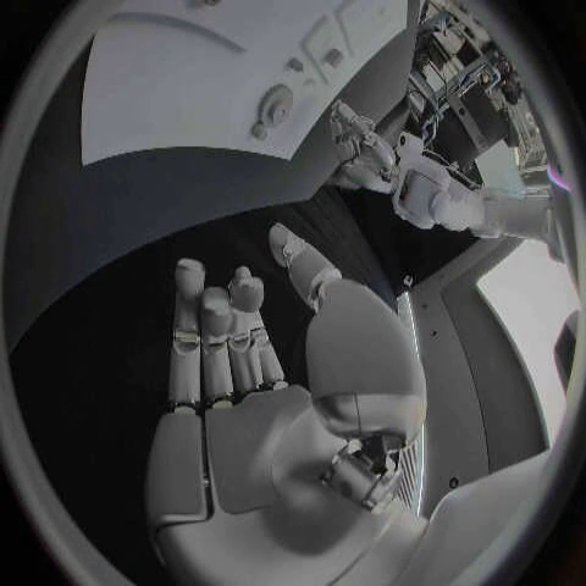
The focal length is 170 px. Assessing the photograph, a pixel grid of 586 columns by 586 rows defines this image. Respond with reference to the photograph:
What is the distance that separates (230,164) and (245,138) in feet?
0.155

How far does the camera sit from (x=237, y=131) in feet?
0.619

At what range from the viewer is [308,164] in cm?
46.6

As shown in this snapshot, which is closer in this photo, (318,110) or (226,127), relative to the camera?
(226,127)

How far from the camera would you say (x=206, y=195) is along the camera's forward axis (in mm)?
260

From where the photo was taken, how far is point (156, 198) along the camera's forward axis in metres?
0.172

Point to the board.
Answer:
(170, 73)

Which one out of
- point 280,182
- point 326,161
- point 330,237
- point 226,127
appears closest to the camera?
point 226,127

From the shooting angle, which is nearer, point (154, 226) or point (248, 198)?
point (154, 226)

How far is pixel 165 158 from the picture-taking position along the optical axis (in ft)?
0.459

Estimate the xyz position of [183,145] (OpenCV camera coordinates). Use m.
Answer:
(-0.126, -0.141, 0.144)

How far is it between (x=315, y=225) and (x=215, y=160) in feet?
6.223

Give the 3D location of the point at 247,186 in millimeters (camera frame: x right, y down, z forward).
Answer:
(-92, -192, 338)

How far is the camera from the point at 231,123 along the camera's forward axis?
0.559 ft

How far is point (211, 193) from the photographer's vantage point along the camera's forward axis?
26.5cm

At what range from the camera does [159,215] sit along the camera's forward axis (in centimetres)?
19.8

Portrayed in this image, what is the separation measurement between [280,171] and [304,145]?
8.4cm

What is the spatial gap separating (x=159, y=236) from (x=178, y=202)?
0.206 feet
